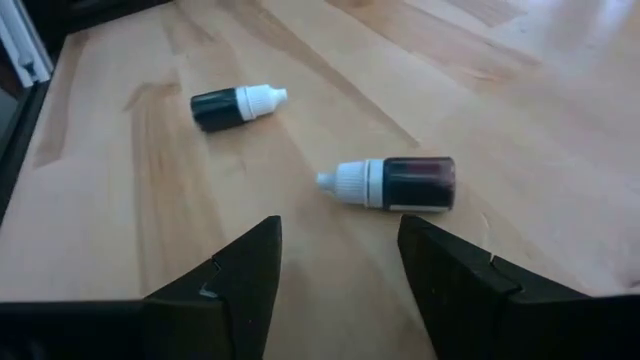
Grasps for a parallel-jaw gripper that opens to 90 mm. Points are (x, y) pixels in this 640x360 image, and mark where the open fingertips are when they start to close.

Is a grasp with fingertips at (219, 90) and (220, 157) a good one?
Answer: Yes

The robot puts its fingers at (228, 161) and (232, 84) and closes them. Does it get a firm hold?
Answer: Yes

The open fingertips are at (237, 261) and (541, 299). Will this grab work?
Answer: No

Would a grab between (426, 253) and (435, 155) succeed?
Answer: Yes

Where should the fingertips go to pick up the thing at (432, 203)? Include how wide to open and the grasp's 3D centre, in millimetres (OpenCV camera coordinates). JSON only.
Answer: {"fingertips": [[378, 242], [383, 157]], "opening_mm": 37, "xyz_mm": [22, 6, 111]}

